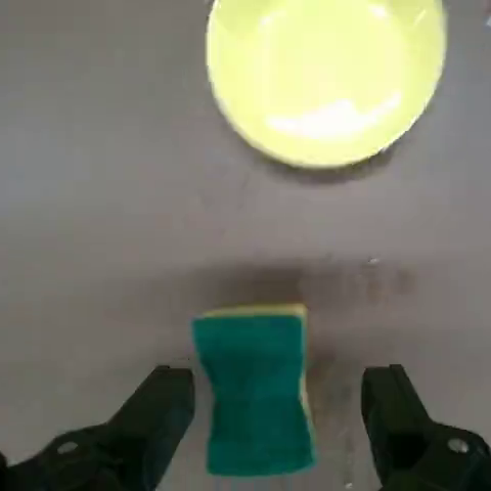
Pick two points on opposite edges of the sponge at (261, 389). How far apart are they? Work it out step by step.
Physical span ≈ 5.6 cm
Endpoints: (213, 393), (305, 387)
Span in pixels = sqrt((305 - 213)^2 + (393 - 387)^2) = 92 px
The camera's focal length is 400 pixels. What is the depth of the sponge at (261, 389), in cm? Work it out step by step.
Distance = focal length * physical span / span in pixels = 400 * 5.6 / 92 = 24.3 cm
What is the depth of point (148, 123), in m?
0.250
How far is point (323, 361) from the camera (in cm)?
26.2
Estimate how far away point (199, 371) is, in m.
0.267
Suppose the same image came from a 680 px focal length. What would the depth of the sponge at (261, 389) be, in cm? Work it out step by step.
Distance = focal length * physical span / span in pixels = 680 * 5.6 / 92 = 41.4 cm
